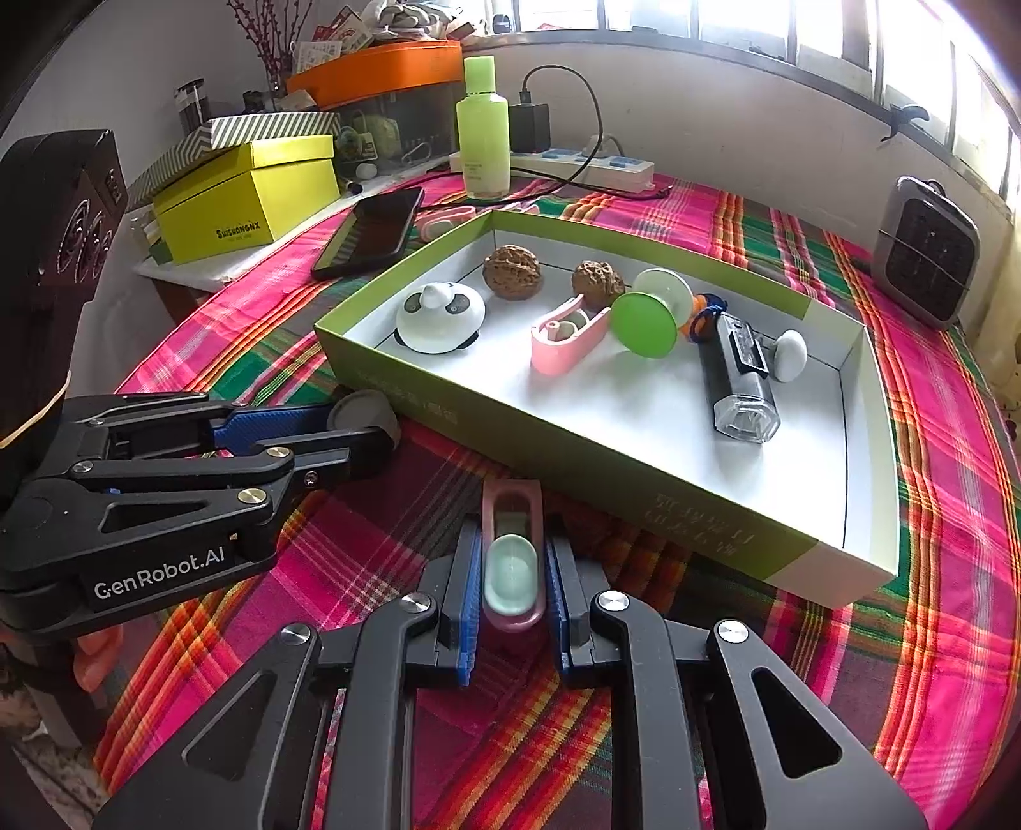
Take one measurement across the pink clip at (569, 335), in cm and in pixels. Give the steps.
Physical size ~ 2.5 cm
Edges: (550, 313), (586, 354)
Apparent size = sqrt((586 - 550)**2 + (354 - 313)**2) = 55 px
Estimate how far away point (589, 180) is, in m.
0.36
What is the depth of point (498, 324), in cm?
20.0
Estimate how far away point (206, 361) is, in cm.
21.8
